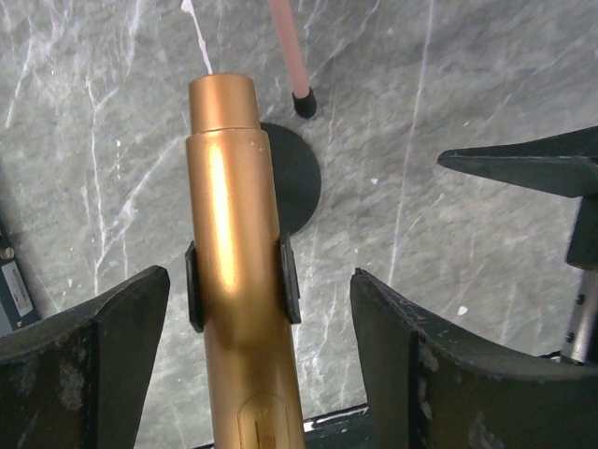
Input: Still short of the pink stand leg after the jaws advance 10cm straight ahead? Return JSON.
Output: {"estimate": true}
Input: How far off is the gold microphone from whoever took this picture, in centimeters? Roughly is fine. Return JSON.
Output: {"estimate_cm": 14}
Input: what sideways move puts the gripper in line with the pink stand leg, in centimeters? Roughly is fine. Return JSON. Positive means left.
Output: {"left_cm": -2}
